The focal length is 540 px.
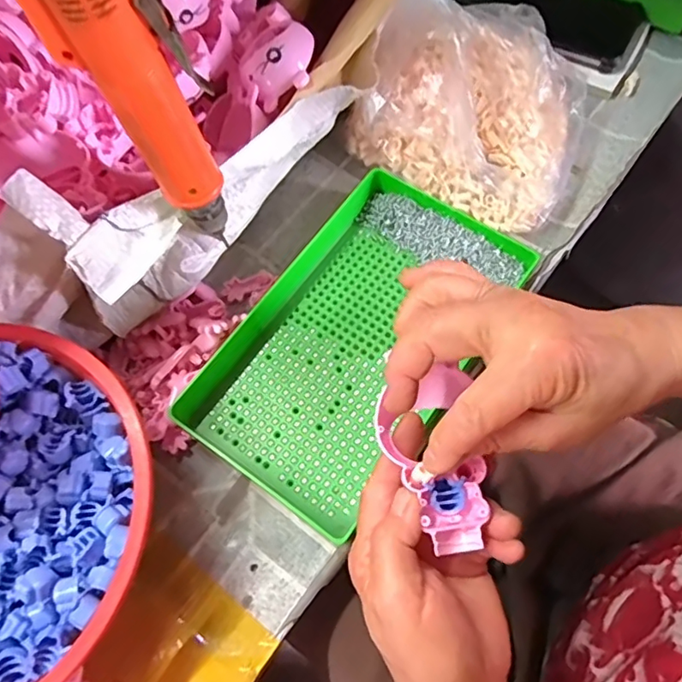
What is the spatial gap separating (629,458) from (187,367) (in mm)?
350

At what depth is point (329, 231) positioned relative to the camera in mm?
436

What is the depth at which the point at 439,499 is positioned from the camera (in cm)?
26.8

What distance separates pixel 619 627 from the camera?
325 millimetres

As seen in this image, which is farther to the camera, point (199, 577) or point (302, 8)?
point (302, 8)

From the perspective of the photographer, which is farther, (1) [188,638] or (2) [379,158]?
(2) [379,158]

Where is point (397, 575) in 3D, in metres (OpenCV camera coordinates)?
(0.026, 0.105, 0.237)

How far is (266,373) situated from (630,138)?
0.362 m

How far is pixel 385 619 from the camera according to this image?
0.760ft

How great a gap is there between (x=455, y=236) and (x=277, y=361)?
163 mm

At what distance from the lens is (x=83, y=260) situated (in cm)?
31.9

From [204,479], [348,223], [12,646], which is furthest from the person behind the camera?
[348,223]

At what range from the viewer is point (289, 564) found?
35.2cm

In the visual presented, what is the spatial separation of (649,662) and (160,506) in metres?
0.316

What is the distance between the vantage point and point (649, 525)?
0.407m

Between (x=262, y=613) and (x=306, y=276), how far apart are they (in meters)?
0.240

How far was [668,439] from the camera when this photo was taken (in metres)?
0.437

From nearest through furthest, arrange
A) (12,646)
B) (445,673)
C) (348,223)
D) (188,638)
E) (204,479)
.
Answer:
(445,673) → (12,646) → (188,638) → (204,479) → (348,223)

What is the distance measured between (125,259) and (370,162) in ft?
0.741

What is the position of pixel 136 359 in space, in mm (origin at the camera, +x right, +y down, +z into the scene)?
(-151, 14, 413)

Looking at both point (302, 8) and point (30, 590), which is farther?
point (302, 8)

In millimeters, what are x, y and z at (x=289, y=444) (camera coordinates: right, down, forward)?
(-35, 72, 374)

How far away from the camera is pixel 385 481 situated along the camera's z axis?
0.277 metres
